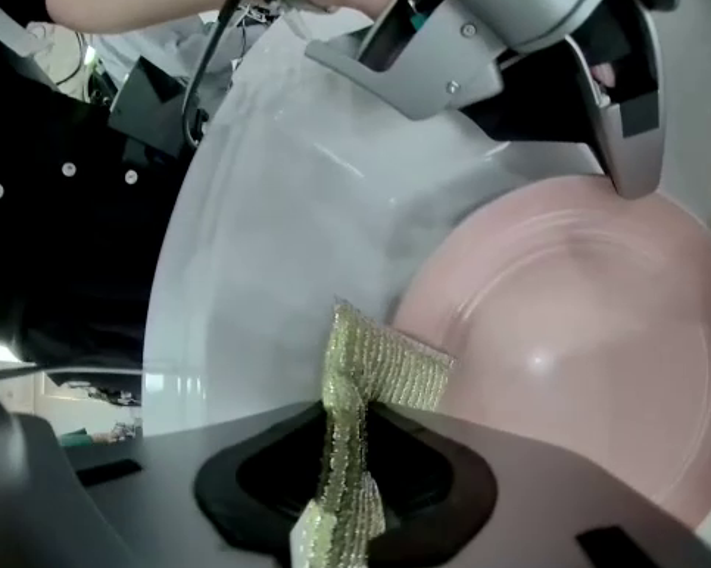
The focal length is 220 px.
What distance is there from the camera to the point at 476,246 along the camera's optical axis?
0.443 ft

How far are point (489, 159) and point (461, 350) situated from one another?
15.4 centimetres

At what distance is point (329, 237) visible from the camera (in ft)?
0.591

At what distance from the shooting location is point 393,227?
19.2 cm

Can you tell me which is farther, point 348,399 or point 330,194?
point 330,194

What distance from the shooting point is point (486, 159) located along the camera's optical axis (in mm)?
154

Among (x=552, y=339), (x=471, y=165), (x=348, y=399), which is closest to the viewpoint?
(x=348, y=399)

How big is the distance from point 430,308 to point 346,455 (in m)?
0.103

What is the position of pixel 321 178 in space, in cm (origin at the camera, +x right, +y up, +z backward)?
(-2.8, 8.9, -17.7)

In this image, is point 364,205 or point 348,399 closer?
point 348,399

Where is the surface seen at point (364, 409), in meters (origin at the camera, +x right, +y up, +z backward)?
(0.004, -0.059, -0.095)

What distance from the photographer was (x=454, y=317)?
0.475 ft

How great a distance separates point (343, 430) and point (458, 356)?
0.098m

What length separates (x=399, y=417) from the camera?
0.264 feet

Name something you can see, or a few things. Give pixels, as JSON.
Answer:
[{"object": "yellow-green mesh scrubber", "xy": [358, 428]}]

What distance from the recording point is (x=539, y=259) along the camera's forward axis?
130mm

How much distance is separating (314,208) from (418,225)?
0.297 ft

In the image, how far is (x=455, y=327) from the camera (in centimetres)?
14.5
